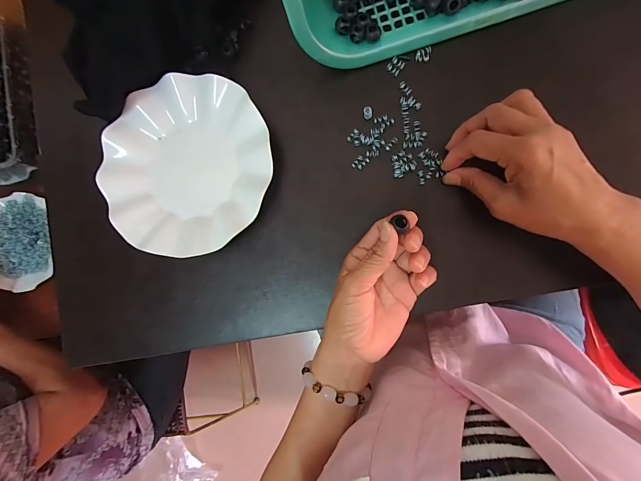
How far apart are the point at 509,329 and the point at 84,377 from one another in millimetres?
657

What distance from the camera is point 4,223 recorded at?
570mm

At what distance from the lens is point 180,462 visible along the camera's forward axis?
102.4 centimetres

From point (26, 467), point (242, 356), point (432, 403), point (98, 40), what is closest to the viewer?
point (432, 403)

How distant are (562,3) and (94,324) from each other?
58.0 cm

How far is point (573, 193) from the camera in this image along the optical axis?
0.227 metres

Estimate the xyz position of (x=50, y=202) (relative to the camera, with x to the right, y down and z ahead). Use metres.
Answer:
(-0.313, -0.044, 0.365)

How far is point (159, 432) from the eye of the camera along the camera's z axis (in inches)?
27.20

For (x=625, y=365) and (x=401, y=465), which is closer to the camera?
(x=401, y=465)

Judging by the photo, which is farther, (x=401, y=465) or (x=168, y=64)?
(x=168, y=64)

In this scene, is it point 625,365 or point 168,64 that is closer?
point 168,64

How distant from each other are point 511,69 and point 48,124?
49.3 cm

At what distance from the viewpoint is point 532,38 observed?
0.291 meters

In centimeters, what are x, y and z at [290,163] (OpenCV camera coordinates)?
(-3.1, -8.0, 32.4)

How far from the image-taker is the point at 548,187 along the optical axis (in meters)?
0.229

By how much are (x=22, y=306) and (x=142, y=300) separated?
1.365 ft

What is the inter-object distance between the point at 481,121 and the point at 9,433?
0.707 meters

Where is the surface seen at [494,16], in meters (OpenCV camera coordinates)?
(0.163, -0.209, 0.292)

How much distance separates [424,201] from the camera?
30.7 centimetres

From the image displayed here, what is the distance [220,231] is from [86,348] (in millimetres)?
216

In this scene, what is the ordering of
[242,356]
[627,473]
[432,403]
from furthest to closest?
[242,356] > [432,403] > [627,473]

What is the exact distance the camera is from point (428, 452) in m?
0.179

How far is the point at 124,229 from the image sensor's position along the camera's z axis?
33.1cm
